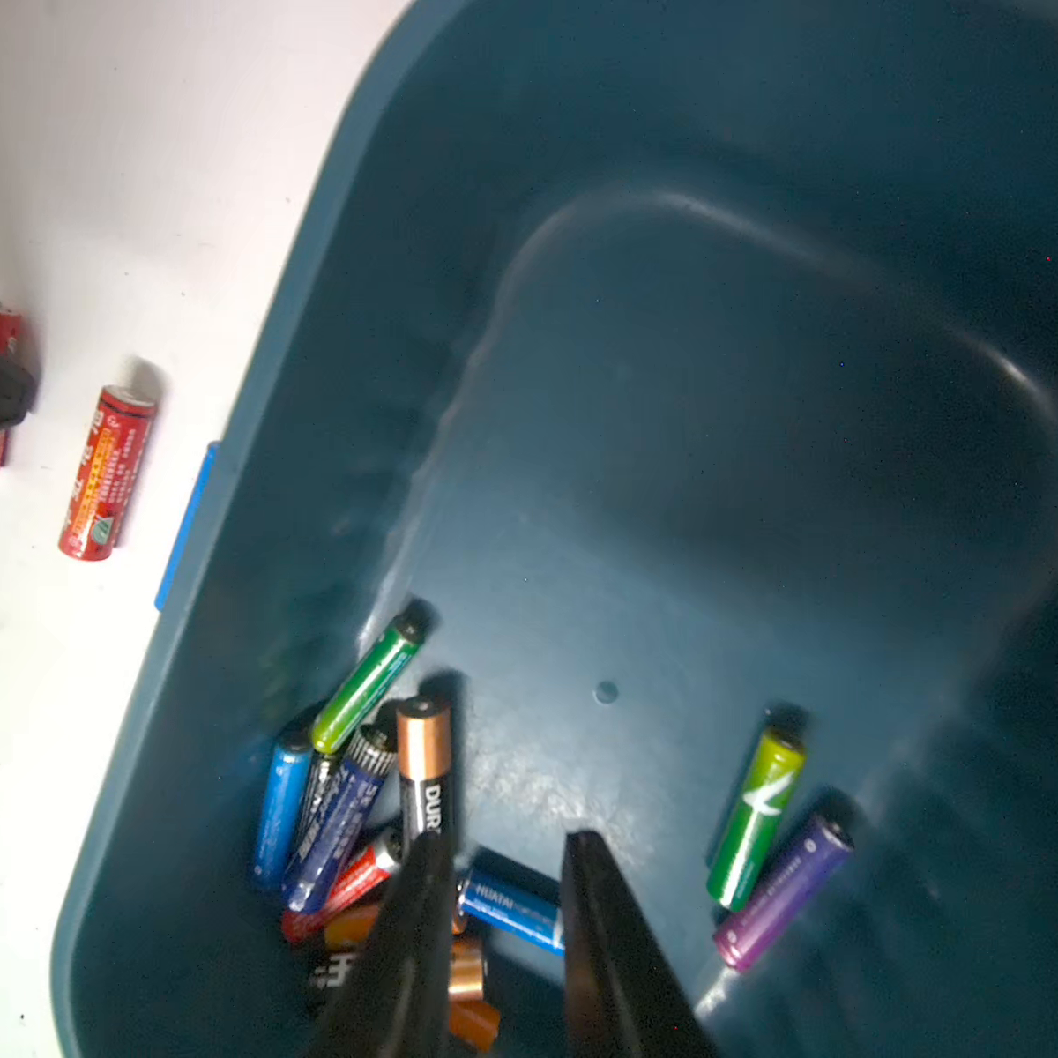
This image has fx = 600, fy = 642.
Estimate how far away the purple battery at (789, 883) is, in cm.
15.4
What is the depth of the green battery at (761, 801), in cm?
14.8
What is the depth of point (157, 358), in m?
0.167
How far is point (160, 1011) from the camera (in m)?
0.133
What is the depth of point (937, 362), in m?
0.129
